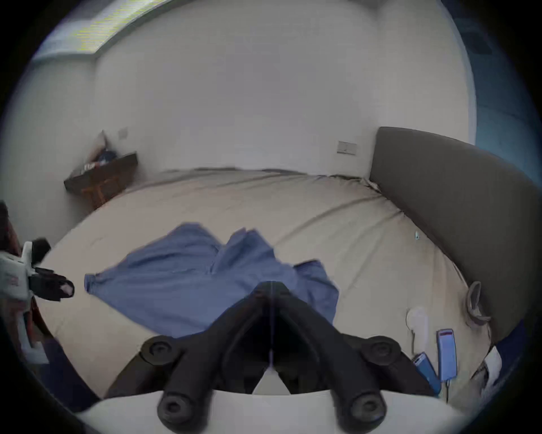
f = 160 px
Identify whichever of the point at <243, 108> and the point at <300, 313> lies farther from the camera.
the point at <243, 108>
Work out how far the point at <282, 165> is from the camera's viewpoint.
approximately 1259 mm
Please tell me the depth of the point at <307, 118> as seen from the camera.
approximately 1051 mm
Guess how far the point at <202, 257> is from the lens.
approximately 453 mm
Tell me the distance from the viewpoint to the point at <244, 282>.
approximately 367 mm
